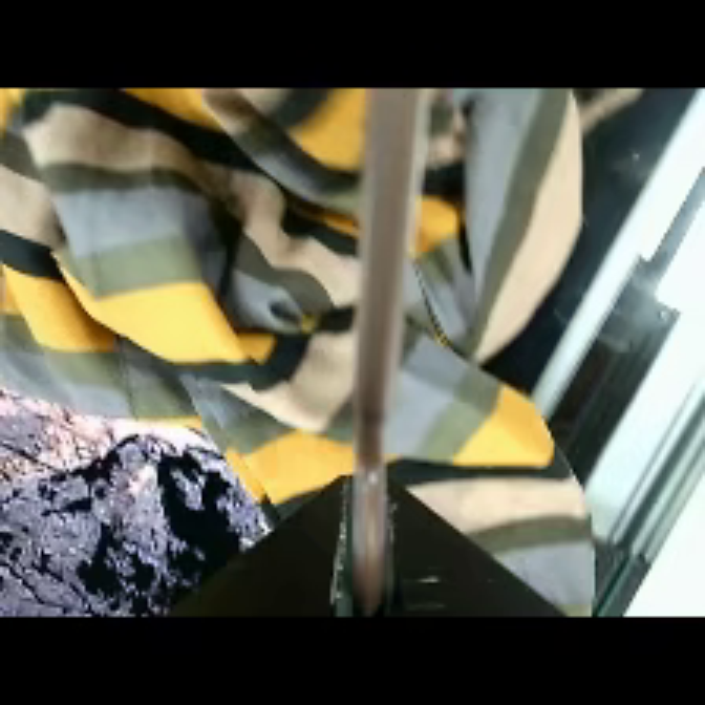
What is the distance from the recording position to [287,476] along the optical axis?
0.302 metres

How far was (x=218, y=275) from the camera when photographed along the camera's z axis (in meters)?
0.260

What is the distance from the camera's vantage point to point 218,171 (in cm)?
27.1

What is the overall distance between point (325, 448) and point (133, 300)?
97 millimetres

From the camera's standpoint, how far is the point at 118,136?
9.97 inches

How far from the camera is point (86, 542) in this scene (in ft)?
1.123

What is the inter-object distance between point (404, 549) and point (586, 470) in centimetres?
23.8

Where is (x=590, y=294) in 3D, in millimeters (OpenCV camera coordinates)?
(113, -31, 327)

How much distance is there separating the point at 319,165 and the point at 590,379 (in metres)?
0.153

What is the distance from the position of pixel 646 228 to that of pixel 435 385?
0.130m

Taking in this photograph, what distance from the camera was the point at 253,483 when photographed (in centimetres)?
30.6

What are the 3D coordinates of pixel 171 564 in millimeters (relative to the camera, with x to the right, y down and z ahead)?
(-71, 90, 340)

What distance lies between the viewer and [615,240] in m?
0.324

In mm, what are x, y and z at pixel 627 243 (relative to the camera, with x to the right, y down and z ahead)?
(128, -52, 324)

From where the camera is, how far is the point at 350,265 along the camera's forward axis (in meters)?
0.275

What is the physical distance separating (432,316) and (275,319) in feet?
0.214

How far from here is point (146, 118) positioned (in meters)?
0.257

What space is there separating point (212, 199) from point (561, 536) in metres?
0.180
